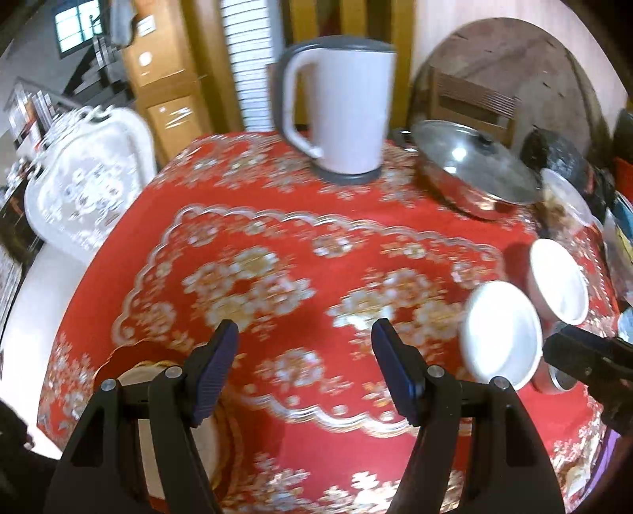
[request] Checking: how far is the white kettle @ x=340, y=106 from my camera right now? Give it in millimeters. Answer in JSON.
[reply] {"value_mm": 302}
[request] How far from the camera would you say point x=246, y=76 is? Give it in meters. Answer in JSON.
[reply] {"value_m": 0.779}
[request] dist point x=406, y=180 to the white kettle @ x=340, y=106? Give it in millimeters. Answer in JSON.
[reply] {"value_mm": 192}
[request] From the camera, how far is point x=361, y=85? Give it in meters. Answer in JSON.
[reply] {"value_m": 0.268}
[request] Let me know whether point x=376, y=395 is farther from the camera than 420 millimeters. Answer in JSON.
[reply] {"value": false}
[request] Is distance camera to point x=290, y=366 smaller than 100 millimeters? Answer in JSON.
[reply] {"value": false}
